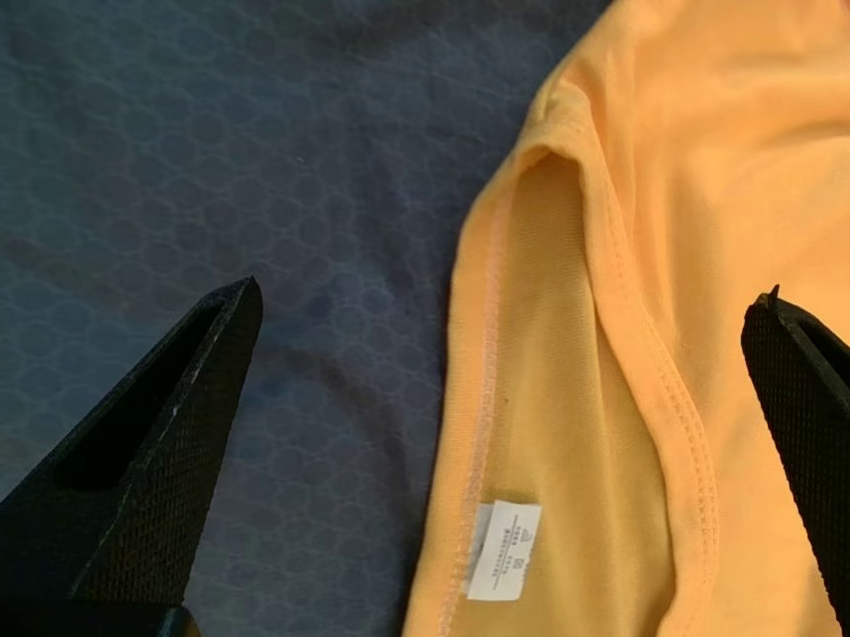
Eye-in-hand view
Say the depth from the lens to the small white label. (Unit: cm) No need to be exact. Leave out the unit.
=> 14
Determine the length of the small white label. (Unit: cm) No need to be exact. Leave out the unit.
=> 2
